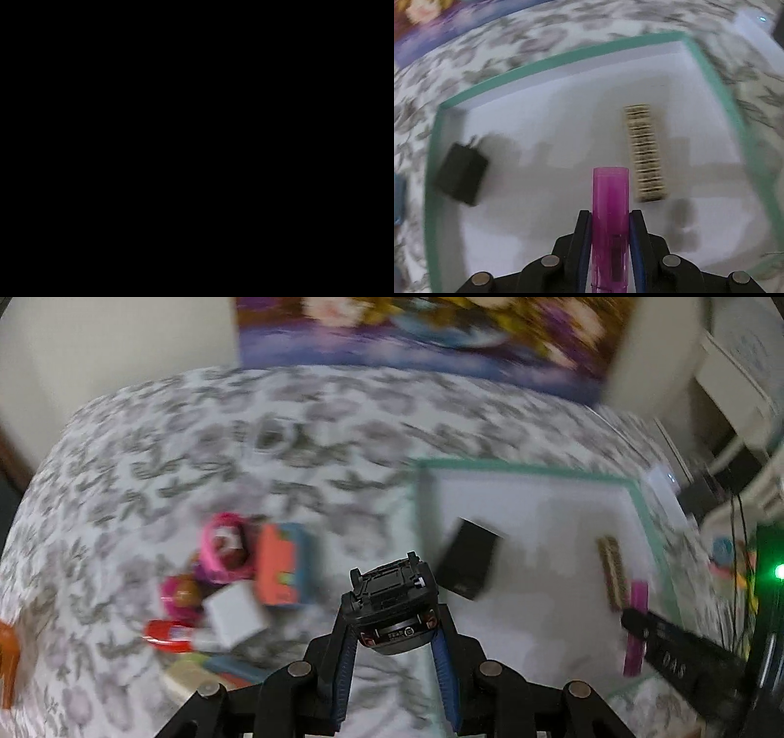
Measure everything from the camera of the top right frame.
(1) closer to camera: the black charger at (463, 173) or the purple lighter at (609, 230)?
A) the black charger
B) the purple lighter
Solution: B
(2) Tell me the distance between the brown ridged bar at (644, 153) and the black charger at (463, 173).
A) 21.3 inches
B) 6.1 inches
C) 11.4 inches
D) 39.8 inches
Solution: B
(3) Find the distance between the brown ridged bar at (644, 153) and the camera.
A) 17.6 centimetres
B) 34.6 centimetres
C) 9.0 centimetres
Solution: A
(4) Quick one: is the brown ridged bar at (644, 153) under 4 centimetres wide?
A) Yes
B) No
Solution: A
